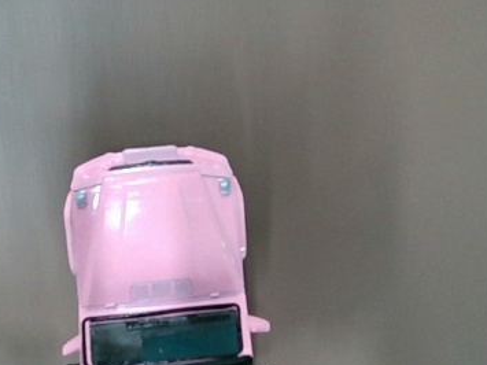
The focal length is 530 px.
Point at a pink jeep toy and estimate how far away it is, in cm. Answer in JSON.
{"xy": [154, 216], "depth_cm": 14.0}
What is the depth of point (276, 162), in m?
0.173
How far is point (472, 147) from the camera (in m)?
0.183
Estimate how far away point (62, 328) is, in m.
0.171
